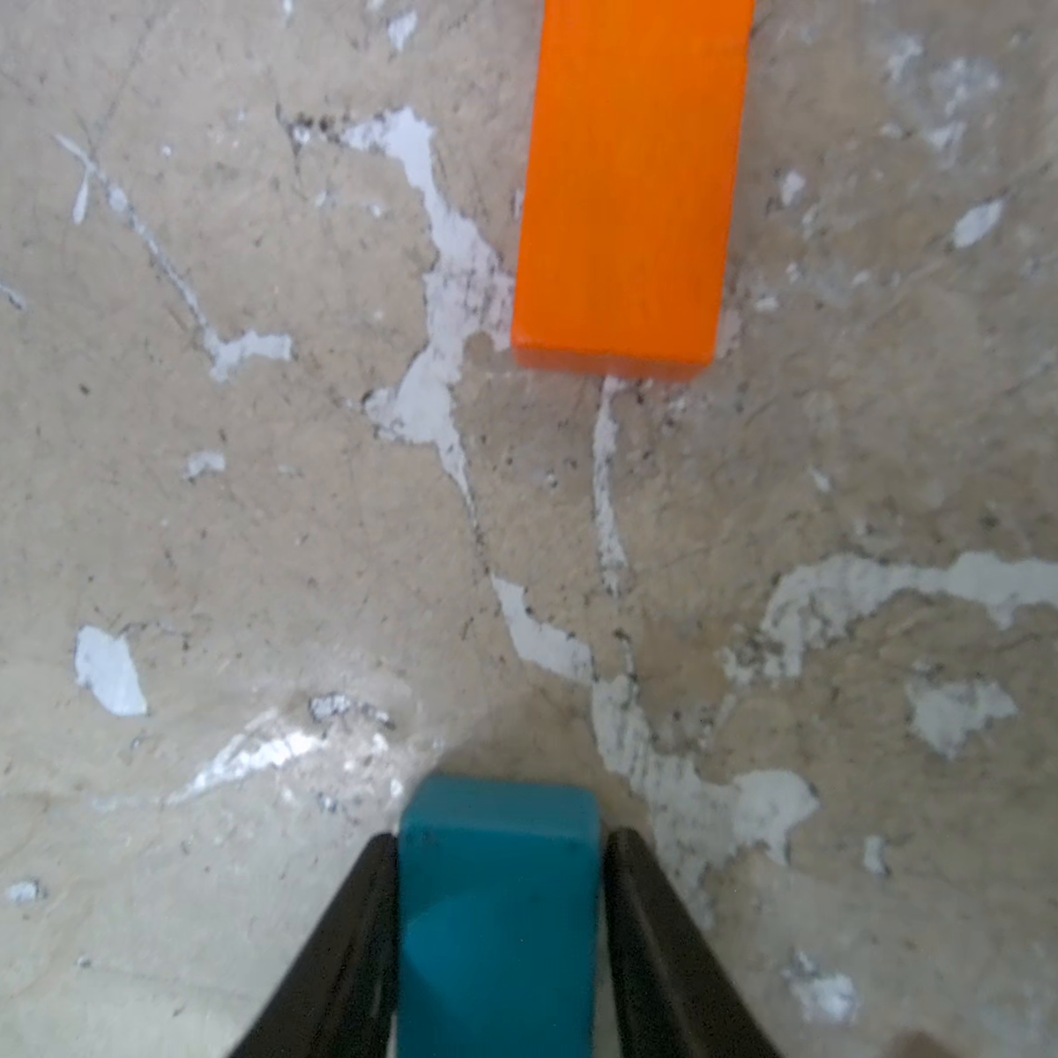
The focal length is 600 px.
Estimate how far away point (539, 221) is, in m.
0.084
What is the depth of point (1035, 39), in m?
0.089
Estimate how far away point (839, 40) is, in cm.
9.2
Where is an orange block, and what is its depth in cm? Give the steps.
Pixel: (641, 63)
Edge pixels: (528, 172), (732, 192)
Apparent size = √((732 - 528)² + (192 - 172)²) = 205 px
Actual size ≈ 2.8 cm
Distance from the camera = focal length · actual size / apparent size = 600 · 2.8 / 205 = 8.2 cm
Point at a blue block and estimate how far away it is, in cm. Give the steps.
Pixel: (500, 846)
Edge pixels: (400, 916), (596, 917)
Apparent size = √((596 - 400)² + (917 - 916)²) = 196 px
Actual size ≈ 2.8 cm
Distance from the camera = focal length · actual size / apparent size = 600 · 2.8 / 196 = 8.6 cm
